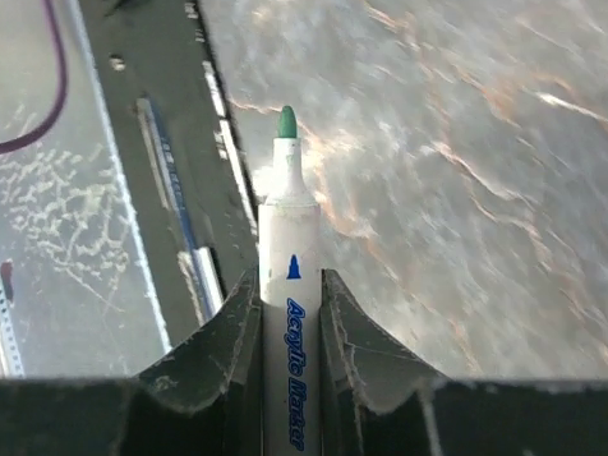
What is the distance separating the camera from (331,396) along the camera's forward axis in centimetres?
8.4

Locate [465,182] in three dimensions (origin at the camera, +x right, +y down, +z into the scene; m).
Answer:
(0.057, -0.016, 0.195)

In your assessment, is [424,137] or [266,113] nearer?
[424,137]

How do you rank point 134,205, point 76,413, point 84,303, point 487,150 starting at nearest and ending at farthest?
point 76,413
point 487,150
point 134,205
point 84,303

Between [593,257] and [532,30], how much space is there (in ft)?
0.238

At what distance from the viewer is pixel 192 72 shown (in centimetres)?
29.8

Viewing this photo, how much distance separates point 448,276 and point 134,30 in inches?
9.44

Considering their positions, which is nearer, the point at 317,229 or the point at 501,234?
the point at 317,229

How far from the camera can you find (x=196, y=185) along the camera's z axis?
31.5 cm

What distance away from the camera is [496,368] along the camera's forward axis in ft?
0.653

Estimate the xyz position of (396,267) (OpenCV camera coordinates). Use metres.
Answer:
(0.037, 0.016, 0.223)

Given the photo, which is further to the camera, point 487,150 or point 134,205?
point 134,205

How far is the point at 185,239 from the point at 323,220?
0.366ft

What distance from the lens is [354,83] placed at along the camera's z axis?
223 millimetres

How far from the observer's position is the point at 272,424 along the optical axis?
11.1cm

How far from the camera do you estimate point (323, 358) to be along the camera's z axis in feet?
0.336

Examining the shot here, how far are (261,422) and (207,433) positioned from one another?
0.062 meters

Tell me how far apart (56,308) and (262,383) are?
1.474 feet

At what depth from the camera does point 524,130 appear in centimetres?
17.7

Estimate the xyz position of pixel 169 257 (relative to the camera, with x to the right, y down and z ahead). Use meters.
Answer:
(-0.084, 0.018, 0.343)

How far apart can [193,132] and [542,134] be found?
193 millimetres

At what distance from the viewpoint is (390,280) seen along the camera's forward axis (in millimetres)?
226

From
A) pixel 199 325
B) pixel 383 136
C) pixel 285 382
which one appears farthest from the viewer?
pixel 199 325
